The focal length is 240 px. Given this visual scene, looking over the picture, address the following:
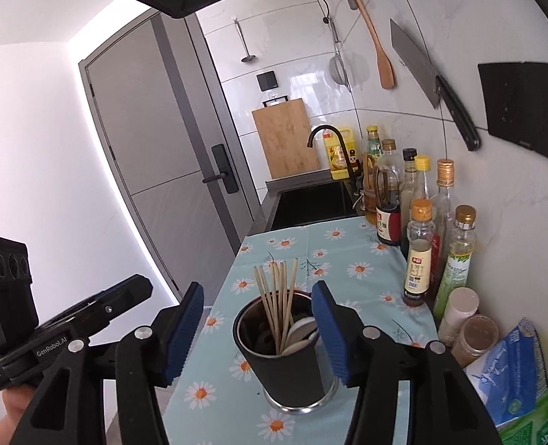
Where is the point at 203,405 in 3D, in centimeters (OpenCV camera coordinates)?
(-11.1, 30.3, 29.9)

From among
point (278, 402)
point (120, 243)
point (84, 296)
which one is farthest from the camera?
point (120, 243)

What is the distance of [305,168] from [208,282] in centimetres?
106.5

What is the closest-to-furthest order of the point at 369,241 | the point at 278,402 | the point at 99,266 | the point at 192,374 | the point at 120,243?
the point at 278,402
the point at 192,374
the point at 369,241
the point at 99,266
the point at 120,243

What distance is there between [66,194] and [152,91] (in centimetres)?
79.0

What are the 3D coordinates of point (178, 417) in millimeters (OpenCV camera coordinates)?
(-151, 326, 275)

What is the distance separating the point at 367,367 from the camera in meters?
0.064

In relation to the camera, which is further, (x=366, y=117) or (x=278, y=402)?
(x=366, y=117)

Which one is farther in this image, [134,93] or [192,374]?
[134,93]

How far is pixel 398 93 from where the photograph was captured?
454 mm

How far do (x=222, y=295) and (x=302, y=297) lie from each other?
34.0cm

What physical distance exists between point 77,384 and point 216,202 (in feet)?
4.449

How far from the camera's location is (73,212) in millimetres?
1049

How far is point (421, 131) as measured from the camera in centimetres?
40.8

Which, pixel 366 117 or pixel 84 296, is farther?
pixel 84 296

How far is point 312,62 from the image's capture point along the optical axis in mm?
928

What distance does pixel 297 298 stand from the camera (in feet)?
0.939

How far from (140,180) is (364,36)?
1.430 metres

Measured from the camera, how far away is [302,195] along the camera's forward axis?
114.7cm

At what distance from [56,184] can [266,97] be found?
1.272 meters

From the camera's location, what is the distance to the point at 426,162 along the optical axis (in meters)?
0.349

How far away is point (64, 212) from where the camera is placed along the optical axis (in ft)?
3.250

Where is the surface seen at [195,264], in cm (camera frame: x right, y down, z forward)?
(-54.9, 29.4, 159.9)
